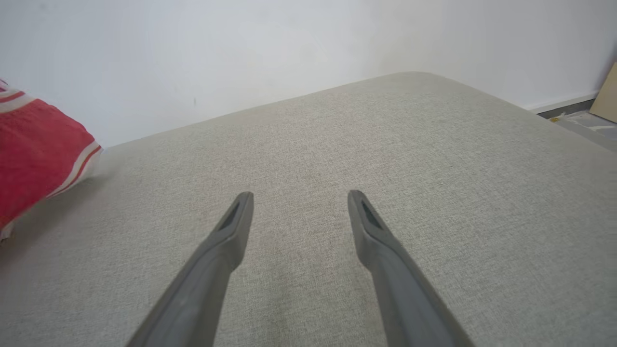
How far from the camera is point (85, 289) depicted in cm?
17.5

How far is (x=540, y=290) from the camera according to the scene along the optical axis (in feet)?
0.43

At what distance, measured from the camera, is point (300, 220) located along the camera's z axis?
19.1cm

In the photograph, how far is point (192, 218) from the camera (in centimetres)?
20.9

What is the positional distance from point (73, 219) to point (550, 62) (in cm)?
108.1

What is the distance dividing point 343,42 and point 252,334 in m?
0.59

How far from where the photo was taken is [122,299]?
0.17 metres

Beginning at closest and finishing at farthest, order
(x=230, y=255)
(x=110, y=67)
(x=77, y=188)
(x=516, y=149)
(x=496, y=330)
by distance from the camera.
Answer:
(x=230, y=255), (x=496, y=330), (x=516, y=149), (x=77, y=188), (x=110, y=67)

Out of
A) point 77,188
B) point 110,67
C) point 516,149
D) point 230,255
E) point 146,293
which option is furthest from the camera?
point 110,67

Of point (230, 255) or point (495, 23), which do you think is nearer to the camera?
point (230, 255)

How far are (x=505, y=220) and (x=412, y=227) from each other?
2.55 inches

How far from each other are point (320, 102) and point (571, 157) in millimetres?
294

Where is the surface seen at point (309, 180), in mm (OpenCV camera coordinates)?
(0, -11, 222)

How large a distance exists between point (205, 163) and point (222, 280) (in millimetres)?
225

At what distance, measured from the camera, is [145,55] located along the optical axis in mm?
477

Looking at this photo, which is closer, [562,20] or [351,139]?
[351,139]

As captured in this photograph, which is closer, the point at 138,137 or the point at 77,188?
the point at 77,188

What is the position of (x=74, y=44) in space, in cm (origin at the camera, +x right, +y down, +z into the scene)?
(-46.8, -29.6, 44.2)

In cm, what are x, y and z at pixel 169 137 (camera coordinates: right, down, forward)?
(-22.0, -8.7, 36.9)

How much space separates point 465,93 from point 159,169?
41.6 centimetres

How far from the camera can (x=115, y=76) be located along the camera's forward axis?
0.49m

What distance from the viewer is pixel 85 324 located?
158mm

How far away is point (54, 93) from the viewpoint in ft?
1.58
